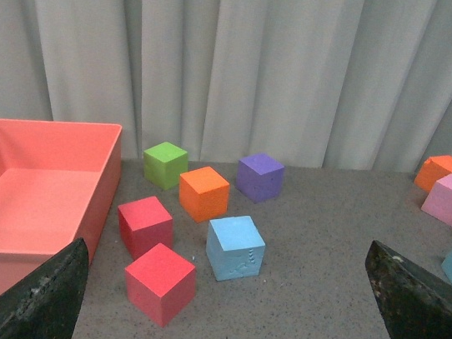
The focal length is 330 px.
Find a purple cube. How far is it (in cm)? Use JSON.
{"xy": [259, 173], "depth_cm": 57.9}
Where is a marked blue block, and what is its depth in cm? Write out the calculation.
Location: (236, 244)
Endpoints: (231, 217), (239, 277)
Size in pixels = sqrt((239 - 231)**2 + (277 - 217)**2) = 61 px
Actual size ~ 8.2 cm
Depth = focal length * actual size / size in pixels = 330 * 8.2 / 61 = 44.4 cm
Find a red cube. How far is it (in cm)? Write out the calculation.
Location: (162, 277)
Endpoints: (136, 306), (184, 258)
Size in pixels = sqrt((184 - 136)**2 + (306 - 258)**2) = 68 px
Actual size ~ 8.1 cm
Depth = focal length * actual size / size in pixels = 330 * 8.1 / 68 = 39.3 cm
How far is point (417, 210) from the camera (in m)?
0.62
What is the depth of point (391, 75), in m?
0.62
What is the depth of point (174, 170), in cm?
62.2
